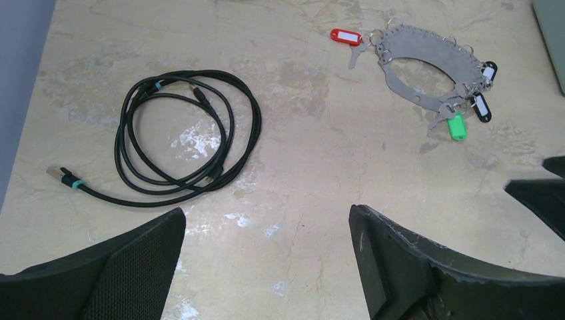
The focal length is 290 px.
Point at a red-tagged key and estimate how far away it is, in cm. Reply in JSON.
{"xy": [345, 37], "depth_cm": 42.9}
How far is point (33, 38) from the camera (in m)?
0.391
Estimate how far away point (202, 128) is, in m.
0.383
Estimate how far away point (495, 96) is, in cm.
43.6
